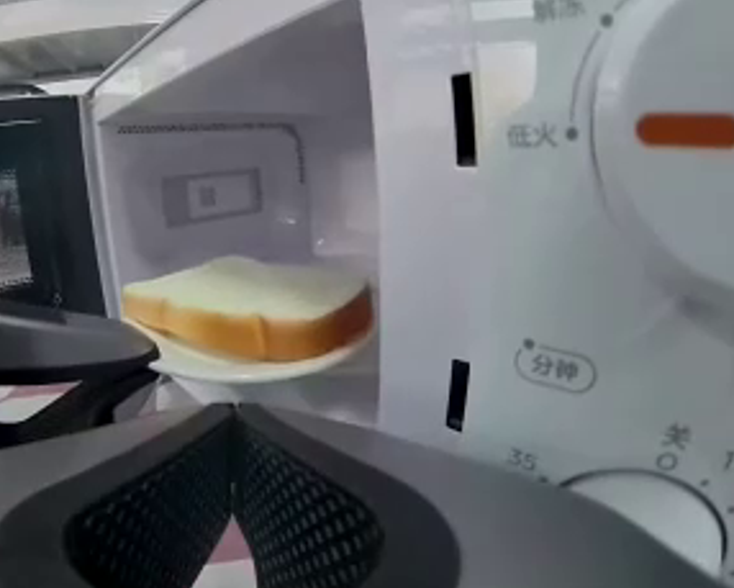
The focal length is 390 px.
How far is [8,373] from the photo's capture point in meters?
0.10

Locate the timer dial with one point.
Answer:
(732, 129)

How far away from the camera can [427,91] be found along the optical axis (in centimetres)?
9.7

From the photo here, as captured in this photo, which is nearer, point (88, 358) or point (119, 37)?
point (88, 358)

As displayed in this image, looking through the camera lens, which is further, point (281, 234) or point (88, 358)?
point (281, 234)

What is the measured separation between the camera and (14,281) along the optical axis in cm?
24.7

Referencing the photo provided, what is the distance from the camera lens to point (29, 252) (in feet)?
0.82

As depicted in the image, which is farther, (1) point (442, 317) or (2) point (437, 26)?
(1) point (442, 317)

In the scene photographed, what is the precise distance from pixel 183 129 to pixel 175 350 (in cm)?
24.6

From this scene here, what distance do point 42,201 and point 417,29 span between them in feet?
1.07

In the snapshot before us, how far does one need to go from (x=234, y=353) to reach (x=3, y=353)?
102 millimetres

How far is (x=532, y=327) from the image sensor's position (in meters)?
0.08

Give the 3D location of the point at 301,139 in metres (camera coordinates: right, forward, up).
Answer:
(-0.073, 0.444, 0.186)

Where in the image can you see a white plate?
[252, 371]

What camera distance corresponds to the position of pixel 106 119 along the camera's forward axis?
240 mm

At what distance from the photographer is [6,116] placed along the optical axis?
19.9 cm

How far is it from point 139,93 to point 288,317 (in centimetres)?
17.0

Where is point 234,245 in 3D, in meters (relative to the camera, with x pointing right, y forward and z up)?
(-0.151, 0.429, 0.055)

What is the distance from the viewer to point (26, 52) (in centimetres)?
77.8
